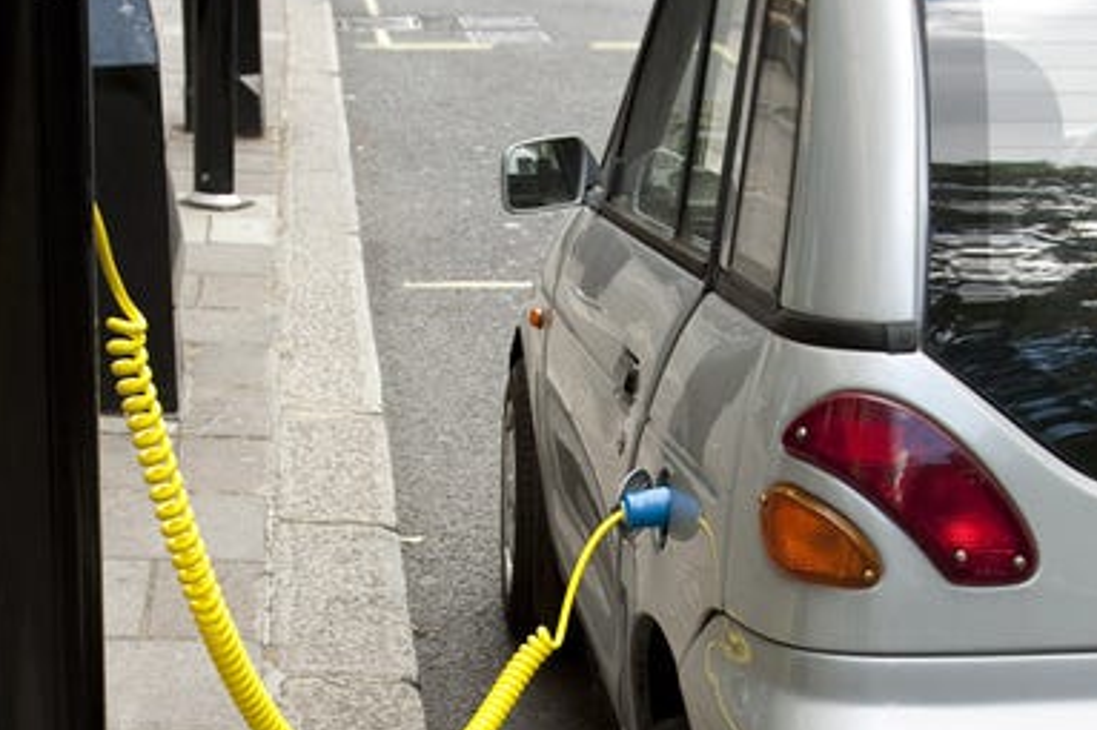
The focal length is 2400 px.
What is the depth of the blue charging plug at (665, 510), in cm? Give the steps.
Edges: (619, 504), (700, 512)
Real size ~ 10.9 cm
Size in the image = sqrt((700 - 619)**2 + (512 - 504)**2) = 81 px
Distance = focal length * real size / size in the image = 2400 * 10.9 / 81 = 323.0 cm
